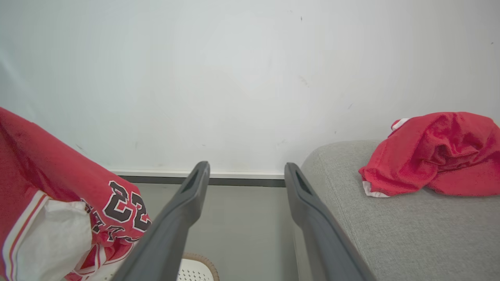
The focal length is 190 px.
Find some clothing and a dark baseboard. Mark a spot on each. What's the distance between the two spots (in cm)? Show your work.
Clothing: pixel (438, 154), depth ≈ 24.7 cm
Dark baseboard: pixel (235, 180), depth ≈ 80.9 cm
Difference in the image plane ≈ 33.6 cm
Depth difference = 80.9 − 24.7 = 56.2 cm
Distance = √(difference in the image plane² + depth difference²) = √(33.6² + 56.2²) = 65.5 cm
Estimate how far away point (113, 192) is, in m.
0.28
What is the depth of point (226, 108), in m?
0.65
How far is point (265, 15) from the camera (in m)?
0.51
